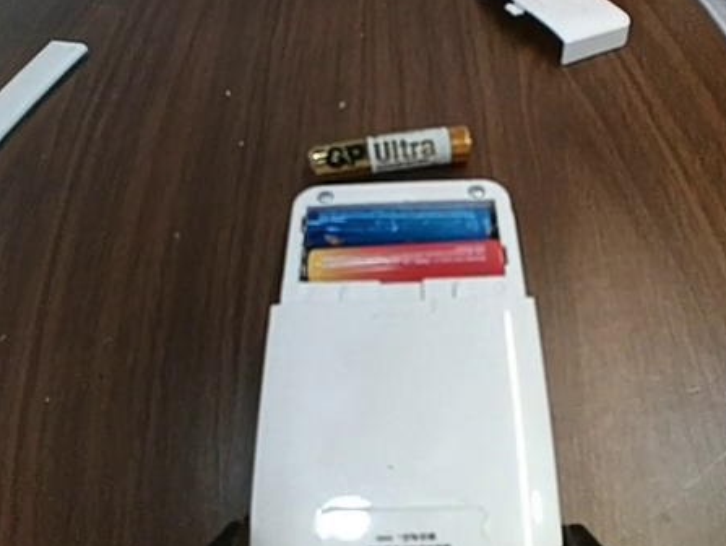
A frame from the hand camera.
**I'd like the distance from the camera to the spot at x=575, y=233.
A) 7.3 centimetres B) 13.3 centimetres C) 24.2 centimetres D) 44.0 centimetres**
B

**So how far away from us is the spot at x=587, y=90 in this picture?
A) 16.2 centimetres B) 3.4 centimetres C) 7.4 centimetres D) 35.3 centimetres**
A

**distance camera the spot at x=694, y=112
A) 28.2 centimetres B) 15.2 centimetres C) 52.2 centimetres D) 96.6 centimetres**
B

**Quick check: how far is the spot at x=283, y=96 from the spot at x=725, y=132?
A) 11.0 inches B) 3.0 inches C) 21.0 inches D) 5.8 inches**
D

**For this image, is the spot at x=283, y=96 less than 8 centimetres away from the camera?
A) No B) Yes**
A

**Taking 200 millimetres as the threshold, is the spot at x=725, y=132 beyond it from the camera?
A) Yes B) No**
B

